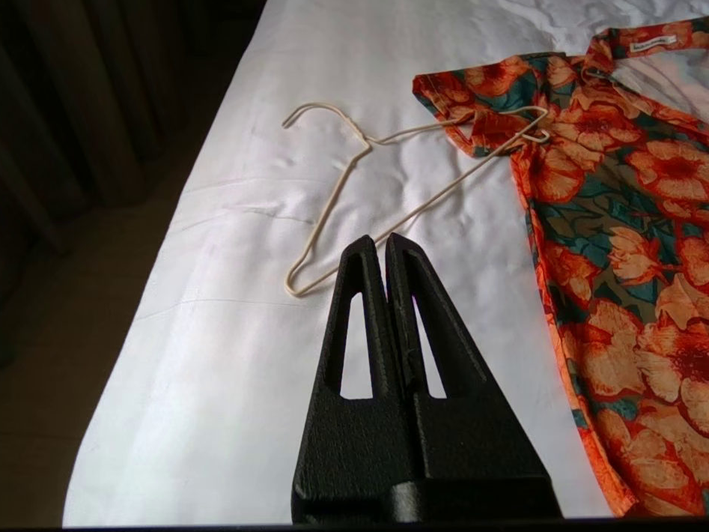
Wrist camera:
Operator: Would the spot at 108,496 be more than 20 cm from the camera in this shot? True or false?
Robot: True.
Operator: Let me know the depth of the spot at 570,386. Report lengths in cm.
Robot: Roughly 35.0 cm from the viewpoint.
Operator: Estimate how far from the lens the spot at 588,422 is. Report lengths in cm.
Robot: Approximately 32.9 cm.
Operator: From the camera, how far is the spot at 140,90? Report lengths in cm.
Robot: It's about 137.3 cm away.
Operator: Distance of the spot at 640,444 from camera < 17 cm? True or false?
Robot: False.
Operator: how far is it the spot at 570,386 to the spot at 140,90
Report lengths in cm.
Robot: The distance is about 141.3 cm.
